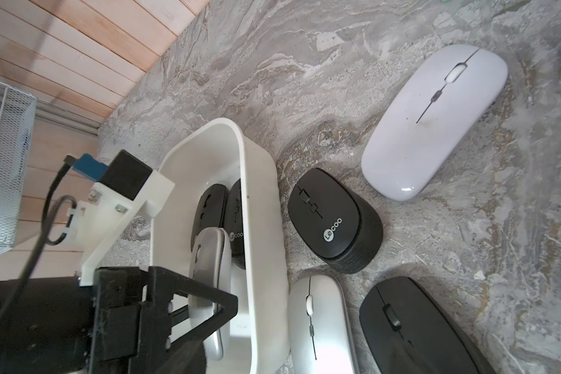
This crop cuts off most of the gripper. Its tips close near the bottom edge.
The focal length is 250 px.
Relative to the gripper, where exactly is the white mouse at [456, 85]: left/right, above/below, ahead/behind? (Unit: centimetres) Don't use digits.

Eleven centimetres to the right / eight centimetres up / thirteen centimetres forward

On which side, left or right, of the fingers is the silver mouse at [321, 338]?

Right

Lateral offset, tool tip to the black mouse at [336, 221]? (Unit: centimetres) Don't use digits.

Three centimetres to the right

